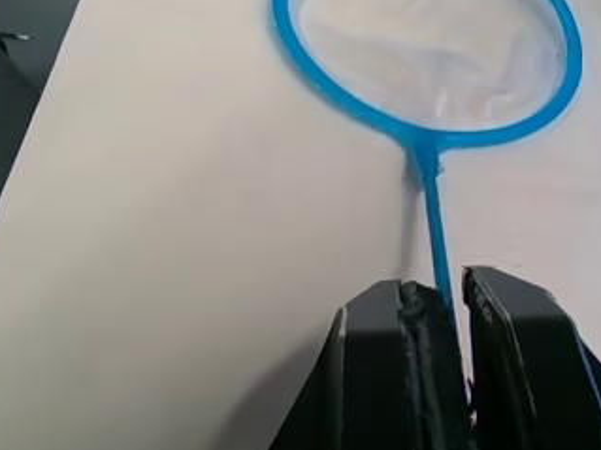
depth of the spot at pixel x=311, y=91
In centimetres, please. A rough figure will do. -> Roughly 16 centimetres.
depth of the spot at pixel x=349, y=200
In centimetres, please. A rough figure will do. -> Roughly 15 centimetres.
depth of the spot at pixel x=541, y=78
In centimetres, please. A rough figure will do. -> Roughly 17 centimetres.
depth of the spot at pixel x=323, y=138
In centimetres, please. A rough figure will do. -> Roughly 16 centimetres.
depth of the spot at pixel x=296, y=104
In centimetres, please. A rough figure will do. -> Roughly 16 centimetres.
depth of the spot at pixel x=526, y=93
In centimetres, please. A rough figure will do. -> Roughly 16 centimetres.
